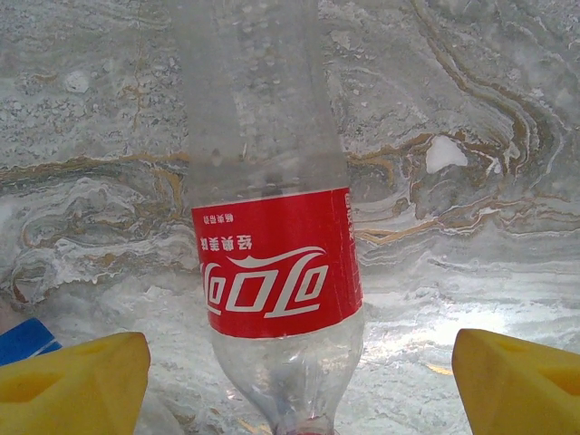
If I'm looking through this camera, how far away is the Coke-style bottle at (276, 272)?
11.4 cm
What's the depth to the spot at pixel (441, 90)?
17.5 cm
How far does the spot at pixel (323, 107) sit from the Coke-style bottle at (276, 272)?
9.4 cm
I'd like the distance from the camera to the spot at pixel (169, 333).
17.6 cm
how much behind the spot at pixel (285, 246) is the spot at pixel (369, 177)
6.3 cm
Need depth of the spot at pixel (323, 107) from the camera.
17.2 cm
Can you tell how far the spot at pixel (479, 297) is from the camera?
18.5 cm
